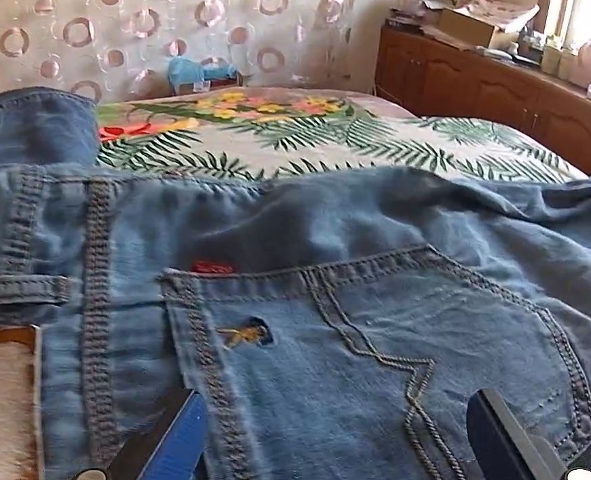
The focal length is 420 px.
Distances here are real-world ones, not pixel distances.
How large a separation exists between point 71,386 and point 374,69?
7.943 ft

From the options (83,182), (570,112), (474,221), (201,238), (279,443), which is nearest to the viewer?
(279,443)

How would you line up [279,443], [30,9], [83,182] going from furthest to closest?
[30,9]
[83,182]
[279,443]

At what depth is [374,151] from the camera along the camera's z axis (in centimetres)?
37.7

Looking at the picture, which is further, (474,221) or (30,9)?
(30,9)

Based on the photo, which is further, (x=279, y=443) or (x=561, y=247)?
(x=561, y=247)

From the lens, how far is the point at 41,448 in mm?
117

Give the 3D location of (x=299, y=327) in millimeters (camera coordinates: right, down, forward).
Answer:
(2, 39, 182)

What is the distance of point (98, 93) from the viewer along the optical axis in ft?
5.915

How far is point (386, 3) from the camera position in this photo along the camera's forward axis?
2042 mm

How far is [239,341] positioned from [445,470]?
0.317 ft

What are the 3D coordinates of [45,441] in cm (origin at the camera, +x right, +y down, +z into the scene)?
(-9.3, 6.9, 11.9)

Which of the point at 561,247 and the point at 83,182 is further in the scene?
the point at 561,247

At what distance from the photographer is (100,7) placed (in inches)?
61.93

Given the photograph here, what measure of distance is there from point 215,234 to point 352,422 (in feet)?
0.379

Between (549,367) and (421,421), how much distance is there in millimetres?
65

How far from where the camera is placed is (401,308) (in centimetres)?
19.0

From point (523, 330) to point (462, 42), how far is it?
1.892m

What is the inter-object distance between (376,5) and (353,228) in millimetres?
2260

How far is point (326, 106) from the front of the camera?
134.4 cm

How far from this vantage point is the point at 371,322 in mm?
185

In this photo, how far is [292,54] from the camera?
2.032 metres

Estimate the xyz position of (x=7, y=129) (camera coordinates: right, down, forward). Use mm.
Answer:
(-240, -99, 280)
